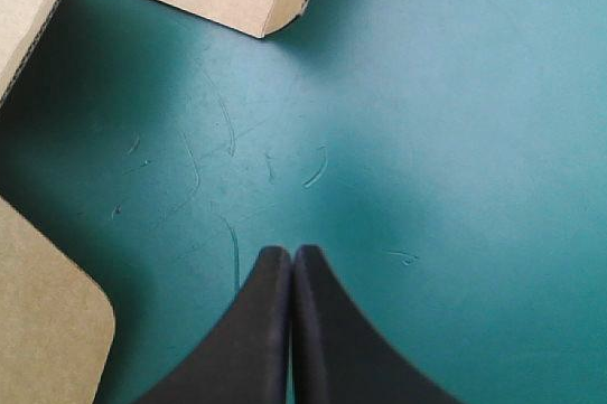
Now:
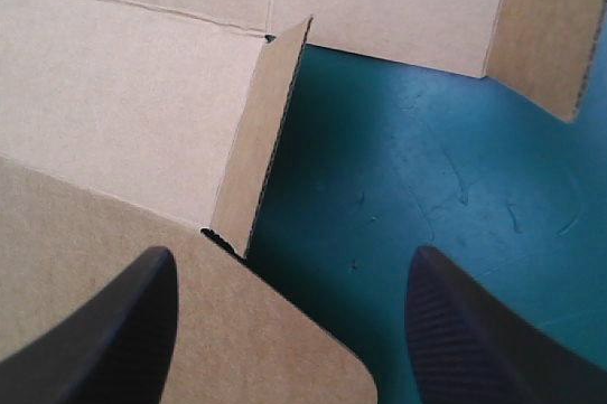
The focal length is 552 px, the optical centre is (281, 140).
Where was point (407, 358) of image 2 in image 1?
[154, 305]
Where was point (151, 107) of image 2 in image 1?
out of view
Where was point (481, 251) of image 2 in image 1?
[239, 199]
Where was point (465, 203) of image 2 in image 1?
[231, 152]
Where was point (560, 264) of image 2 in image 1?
[303, 214]
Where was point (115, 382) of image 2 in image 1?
on the gripper
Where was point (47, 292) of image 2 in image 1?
out of view
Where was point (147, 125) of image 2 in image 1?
out of view
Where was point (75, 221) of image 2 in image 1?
out of view
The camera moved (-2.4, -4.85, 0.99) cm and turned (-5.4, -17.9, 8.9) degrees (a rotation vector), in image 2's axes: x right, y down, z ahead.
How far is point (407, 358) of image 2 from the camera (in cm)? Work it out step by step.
Match in image 1: (154, 305)
Lens distortion: small
Corrected for the turn = (154, 305) rotated by (5.4, 17.9, -8.9) degrees = (351, 251)
Parallax in y = 251 - 358 = -107 px
Pixels from centre = 251 - 140 = 111 px
Depth = (focal length * move down - pixels from centre * move ahead) / parallax = (552 * (-4.85) - 111 * 0.99) / (-107) = (-2677.2 - 109.89) / (-107) = -2787.09 / (-107) = 26.0 cm
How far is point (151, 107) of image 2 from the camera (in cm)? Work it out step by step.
Match in image 1: out of view, so can't triangulate
Estimated depth: about 30.2 cm
